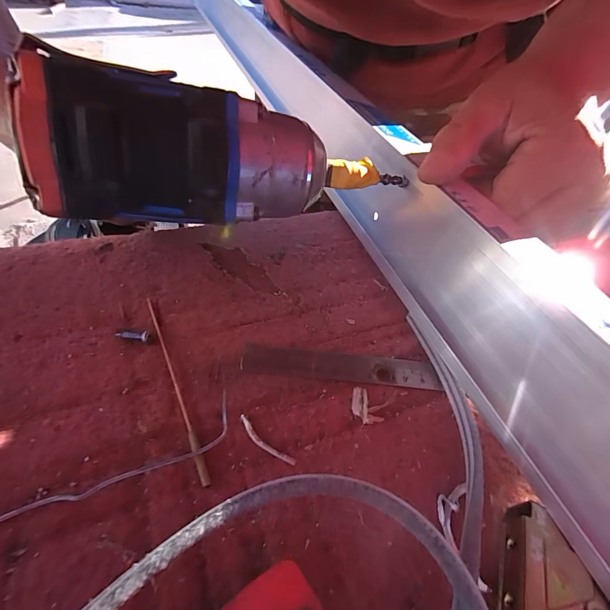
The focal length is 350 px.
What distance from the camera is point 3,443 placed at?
14.4cm

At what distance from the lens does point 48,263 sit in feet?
0.679

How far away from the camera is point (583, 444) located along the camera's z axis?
0.140m

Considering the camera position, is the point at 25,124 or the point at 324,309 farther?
the point at 324,309

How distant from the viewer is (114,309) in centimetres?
19.5

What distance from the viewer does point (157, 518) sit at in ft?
0.445

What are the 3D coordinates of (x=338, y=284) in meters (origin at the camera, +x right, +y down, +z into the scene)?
(0.023, -0.014, 0.236)

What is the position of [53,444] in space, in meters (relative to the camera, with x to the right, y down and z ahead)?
(-0.107, 0.059, 0.147)

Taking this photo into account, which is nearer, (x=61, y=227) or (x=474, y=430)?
(x=474, y=430)

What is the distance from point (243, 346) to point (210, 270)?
62 millimetres

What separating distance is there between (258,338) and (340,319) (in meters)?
0.053

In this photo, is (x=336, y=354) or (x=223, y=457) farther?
(x=336, y=354)

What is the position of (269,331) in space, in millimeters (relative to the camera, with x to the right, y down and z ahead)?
(-21, 15, 202)

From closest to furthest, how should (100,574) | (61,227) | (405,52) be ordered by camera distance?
(100,574), (405,52), (61,227)

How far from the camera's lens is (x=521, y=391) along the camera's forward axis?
16.3 centimetres

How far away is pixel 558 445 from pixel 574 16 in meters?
0.230

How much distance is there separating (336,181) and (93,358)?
0.522 ft

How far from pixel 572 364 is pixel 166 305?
0.199 metres

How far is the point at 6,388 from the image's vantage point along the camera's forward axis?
0.522ft

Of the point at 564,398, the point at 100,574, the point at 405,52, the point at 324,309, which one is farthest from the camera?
the point at 405,52

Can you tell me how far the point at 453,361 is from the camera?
0.189 m

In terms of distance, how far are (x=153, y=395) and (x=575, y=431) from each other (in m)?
0.186

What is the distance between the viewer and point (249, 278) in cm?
22.4
